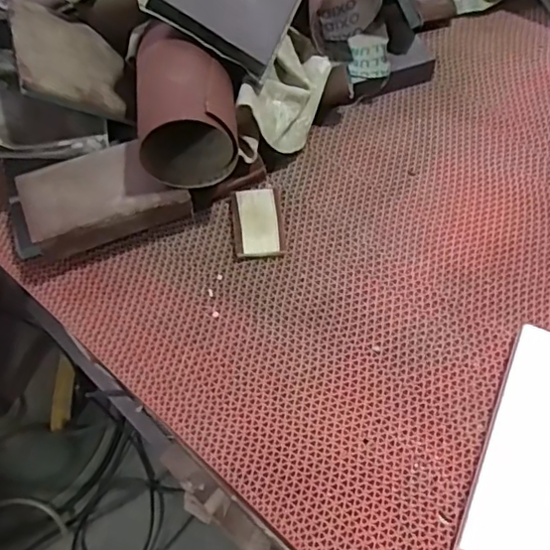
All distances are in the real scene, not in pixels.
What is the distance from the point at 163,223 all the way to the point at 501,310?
0.26 m

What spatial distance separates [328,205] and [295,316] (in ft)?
0.35

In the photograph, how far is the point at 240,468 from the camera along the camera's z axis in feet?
1.19

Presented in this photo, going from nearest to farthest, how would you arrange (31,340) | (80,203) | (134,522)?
(80,203) < (134,522) < (31,340)

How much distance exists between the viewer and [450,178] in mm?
484

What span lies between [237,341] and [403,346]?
117mm

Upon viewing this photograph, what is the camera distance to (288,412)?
38.1 centimetres

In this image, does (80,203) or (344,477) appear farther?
(80,203)

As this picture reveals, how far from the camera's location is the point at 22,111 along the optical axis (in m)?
0.47

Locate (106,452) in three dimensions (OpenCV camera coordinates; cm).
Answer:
(-31.0, 32.7, 106.5)

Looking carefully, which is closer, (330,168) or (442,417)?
(442,417)

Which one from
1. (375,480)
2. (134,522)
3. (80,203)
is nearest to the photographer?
(375,480)

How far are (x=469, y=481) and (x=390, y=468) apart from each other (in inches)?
1.90

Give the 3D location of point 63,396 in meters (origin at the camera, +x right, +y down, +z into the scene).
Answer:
(-0.386, 0.221, 1.052)

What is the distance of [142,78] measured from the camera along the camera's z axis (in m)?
0.43

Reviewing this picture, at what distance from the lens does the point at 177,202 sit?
430 mm

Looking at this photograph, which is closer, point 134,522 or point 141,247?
point 141,247

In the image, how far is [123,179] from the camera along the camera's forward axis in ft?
1.42

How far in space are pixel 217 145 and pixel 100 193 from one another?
0.315 ft

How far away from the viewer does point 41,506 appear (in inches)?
39.13

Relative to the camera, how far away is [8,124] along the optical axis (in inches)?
18.01

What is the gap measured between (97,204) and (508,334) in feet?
1.01

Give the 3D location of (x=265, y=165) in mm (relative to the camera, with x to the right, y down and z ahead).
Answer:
(-8, -90, 473)
